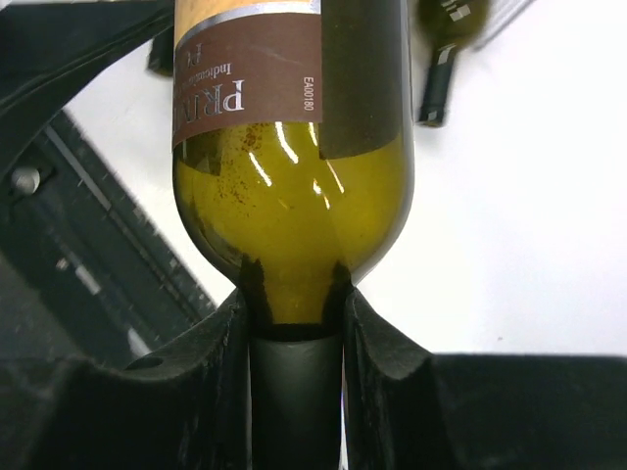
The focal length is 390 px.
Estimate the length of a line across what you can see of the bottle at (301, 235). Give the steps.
Physical size ~ 6.4 cm
Edges: (190, 235), (397, 235)
Apparent size = 397 - 190 = 207 px
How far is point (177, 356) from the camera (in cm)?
7.8
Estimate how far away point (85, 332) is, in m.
0.45
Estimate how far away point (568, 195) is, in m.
0.45
